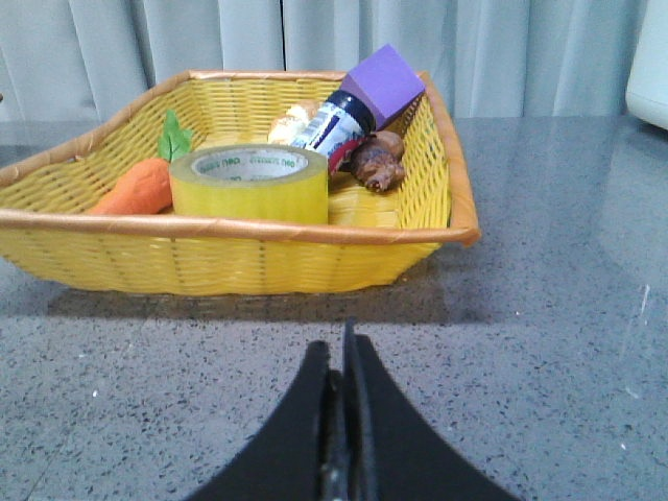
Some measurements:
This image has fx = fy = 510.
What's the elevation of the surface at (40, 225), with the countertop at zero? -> 0.06m.
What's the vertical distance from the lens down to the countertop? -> 0.16m.
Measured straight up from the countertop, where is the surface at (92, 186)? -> 0.04m.
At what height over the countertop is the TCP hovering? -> 0.08m.
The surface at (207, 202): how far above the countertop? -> 0.05m.
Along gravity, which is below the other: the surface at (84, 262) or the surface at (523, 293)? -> The surface at (523, 293).
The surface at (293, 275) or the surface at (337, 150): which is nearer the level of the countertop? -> The surface at (293, 275).
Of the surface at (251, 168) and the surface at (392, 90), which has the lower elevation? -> The surface at (251, 168).
